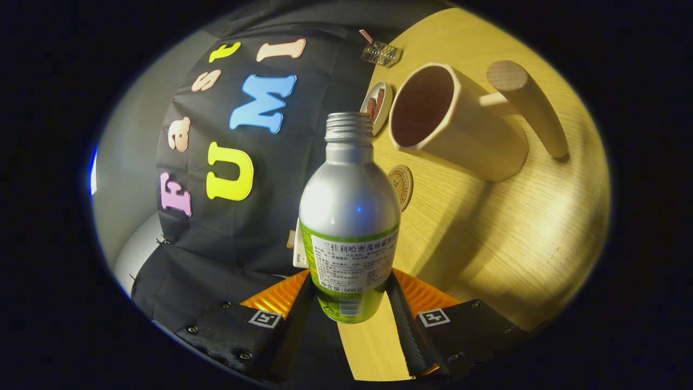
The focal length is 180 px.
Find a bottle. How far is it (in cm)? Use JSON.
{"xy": [350, 213], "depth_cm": 8.5}
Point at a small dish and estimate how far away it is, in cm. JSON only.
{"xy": [381, 117], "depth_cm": 39.8}
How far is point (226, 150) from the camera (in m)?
0.681
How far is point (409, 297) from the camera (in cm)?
9.4
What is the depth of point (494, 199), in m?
0.148
